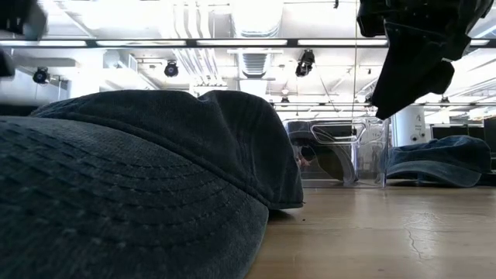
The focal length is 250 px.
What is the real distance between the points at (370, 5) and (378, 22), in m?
0.027
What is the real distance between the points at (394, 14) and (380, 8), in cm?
1.8
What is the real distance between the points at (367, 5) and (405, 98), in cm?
11.0
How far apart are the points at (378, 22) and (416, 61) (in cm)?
9.2
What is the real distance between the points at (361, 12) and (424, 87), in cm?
10.7
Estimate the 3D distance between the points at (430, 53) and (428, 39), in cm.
1.3
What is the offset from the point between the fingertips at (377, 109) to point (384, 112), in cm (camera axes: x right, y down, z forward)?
1.4, 0.2, 1.4
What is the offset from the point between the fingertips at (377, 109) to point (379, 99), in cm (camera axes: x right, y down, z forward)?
-0.9, -0.7, -2.1
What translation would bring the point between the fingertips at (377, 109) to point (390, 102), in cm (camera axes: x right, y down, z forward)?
2.1, -0.9, 1.4
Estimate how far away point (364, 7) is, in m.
0.279
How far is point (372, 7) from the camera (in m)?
0.275
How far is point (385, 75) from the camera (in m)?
0.244
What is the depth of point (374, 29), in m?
0.305
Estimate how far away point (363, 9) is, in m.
0.279
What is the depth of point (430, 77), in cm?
27.4
